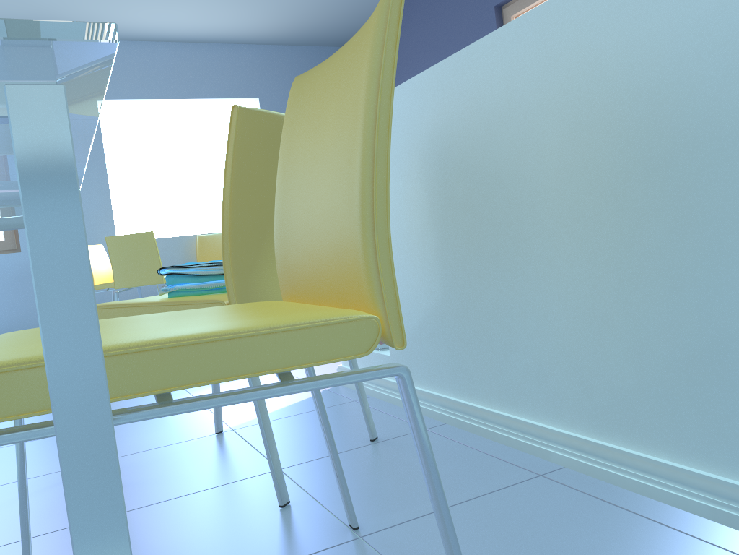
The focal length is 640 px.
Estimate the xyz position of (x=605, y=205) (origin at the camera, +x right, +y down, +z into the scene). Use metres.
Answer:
(0.37, -0.11, 1.00)

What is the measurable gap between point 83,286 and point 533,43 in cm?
94

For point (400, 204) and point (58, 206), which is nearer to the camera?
point (58, 206)

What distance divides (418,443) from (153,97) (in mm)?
5862

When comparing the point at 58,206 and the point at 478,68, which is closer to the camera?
the point at 58,206

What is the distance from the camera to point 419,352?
62.6 inches

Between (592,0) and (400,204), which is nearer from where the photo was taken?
(592,0)

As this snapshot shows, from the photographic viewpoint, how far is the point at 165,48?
19.4 feet

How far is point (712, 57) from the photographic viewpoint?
0.81 meters

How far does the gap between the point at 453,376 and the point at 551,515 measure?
0.52 m

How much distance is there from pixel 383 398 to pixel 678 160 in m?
1.10

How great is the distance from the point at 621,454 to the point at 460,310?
0.48 metres

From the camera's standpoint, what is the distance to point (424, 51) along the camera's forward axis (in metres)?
5.33

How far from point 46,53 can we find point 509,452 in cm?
109

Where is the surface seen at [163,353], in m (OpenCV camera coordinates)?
(-0.17, 0.06, 0.54)

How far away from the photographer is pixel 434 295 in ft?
4.90

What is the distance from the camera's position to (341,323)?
2.01ft

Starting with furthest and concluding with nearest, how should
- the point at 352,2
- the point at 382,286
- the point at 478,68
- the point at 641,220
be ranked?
the point at 352,2 → the point at 478,68 → the point at 641,220 → the point at 382,286

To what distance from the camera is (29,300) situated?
5398 millimetres

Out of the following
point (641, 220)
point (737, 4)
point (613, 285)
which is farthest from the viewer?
point (613, 285)

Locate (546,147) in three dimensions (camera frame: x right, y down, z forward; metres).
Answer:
(0.30, -0.22, 1.10)

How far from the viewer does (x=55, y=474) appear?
147cm

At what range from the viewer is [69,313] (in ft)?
1.24
